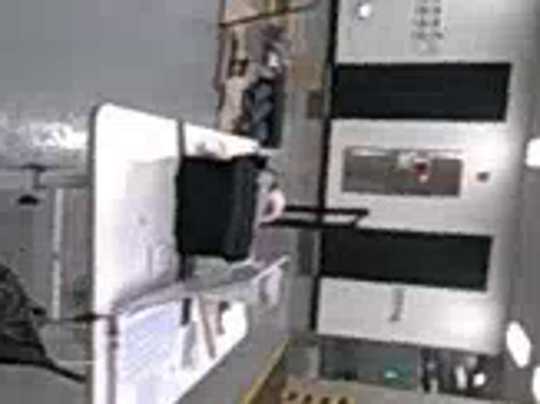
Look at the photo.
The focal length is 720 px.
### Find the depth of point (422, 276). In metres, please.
8.80 m

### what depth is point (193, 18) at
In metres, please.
4.01 m

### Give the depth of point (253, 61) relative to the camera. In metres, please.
5.13 m

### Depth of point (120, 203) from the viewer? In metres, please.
1.17 m

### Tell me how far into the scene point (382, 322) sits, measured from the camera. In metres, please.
8.83 m

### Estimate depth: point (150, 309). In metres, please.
1.28 m

